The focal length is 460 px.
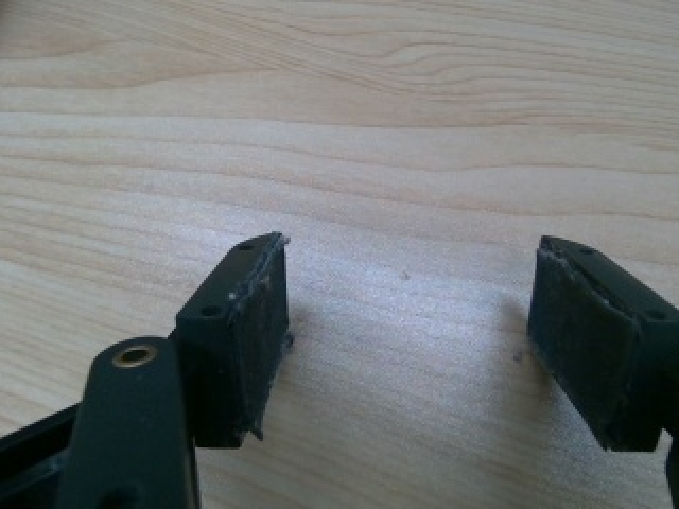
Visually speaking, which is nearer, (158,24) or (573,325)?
(573,325)

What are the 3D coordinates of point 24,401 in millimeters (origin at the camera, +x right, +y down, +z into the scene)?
(-67, 32, 103)

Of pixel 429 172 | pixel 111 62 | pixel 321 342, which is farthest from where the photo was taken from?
pixel 111 62

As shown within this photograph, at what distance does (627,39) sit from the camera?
0.152m

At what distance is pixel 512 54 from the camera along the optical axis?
0.151 metres

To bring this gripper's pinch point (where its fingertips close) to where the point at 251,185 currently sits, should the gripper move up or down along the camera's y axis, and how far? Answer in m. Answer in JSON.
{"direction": "up", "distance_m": 0.025}

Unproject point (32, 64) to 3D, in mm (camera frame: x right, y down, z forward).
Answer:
(-100, -62, 158)

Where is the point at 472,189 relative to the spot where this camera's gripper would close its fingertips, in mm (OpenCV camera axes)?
(19, -24, 13)

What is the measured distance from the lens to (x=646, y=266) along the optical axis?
0.362 ft

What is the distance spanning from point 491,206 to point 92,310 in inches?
4.05

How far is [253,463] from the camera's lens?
94 millimetres

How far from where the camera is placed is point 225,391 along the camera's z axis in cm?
6.8

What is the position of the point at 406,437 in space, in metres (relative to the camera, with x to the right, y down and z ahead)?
(0.014, 0.038, 0.095)

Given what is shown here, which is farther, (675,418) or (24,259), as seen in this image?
(24,259)

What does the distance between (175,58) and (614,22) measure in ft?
0.504

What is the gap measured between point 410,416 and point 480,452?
0.052 feet

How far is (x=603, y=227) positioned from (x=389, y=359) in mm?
67

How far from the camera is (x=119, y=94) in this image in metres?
0.149

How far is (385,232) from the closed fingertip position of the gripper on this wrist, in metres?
0.015

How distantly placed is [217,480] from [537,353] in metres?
0.072

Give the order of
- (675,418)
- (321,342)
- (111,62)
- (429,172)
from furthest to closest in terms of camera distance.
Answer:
(111,62), (429,172), (321,342), (675,418)

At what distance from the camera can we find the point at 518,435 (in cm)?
9.3

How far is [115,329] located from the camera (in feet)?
0.362

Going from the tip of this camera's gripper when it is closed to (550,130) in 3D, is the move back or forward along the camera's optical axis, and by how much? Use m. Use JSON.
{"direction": "forward", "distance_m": 0.022}

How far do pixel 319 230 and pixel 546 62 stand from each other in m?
0.098

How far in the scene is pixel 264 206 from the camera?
0.125 m

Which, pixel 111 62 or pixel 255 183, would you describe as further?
pixel 111 62
